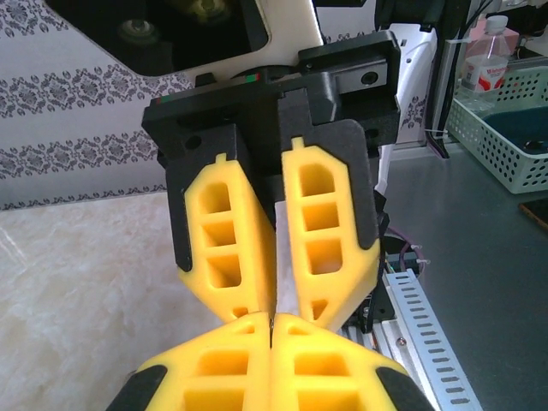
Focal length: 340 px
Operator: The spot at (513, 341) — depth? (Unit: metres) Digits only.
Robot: 0.382
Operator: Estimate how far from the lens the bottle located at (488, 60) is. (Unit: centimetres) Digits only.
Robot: 61.5
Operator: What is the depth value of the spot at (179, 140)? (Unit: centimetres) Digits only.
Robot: 12.7
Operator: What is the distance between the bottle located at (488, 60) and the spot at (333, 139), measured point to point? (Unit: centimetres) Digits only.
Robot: 68.9
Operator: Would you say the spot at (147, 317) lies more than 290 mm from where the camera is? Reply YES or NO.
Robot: YES
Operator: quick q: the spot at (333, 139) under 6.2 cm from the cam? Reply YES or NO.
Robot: NO
